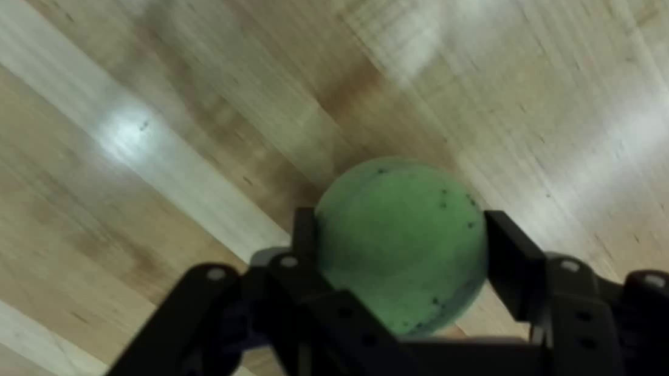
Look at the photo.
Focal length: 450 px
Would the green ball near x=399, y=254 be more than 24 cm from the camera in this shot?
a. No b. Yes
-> a
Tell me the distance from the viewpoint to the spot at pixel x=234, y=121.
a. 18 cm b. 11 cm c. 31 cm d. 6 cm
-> a
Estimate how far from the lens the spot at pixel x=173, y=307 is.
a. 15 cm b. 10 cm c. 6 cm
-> b
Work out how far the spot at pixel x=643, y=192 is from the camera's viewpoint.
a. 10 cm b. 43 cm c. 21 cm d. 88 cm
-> c
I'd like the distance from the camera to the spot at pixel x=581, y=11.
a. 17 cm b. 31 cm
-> a
